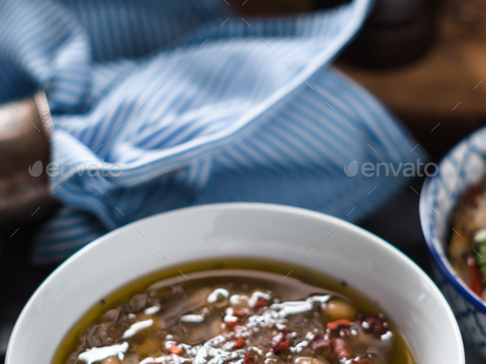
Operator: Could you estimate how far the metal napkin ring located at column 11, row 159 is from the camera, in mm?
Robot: It's about 481 millimeters away.
